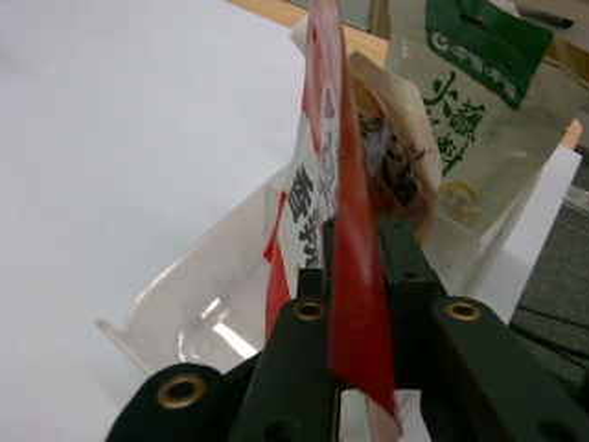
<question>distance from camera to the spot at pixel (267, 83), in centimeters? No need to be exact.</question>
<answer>43 cm</answer>
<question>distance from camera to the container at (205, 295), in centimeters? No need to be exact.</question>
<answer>27 cm</answer>
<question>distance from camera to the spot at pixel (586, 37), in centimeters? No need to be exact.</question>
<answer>164 cm</answer>
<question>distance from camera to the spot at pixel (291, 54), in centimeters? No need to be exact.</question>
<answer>46 cm</answer>
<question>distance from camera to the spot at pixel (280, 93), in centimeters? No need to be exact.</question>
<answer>42 cm</answer>
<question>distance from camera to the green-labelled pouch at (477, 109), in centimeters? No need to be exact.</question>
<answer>23 cm</answer>
